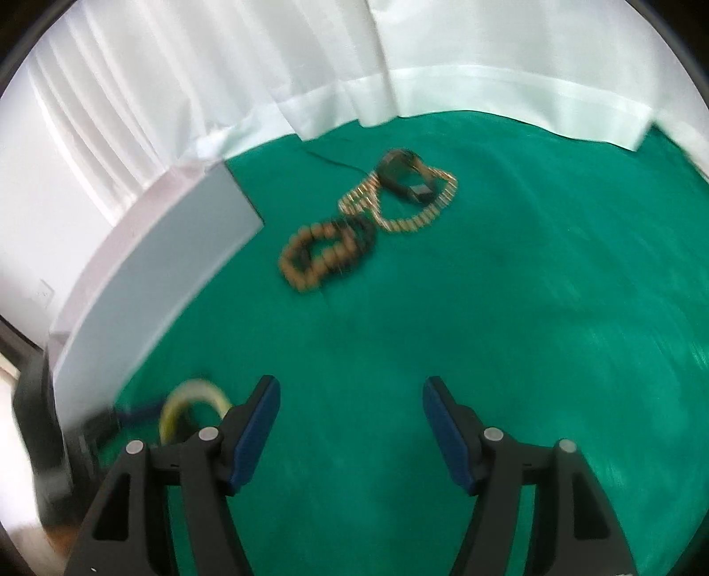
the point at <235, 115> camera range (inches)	17.8
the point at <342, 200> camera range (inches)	11.2
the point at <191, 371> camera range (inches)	8.8
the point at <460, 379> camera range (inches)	5.9
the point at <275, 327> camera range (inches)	8.6
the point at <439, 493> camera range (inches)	4.7
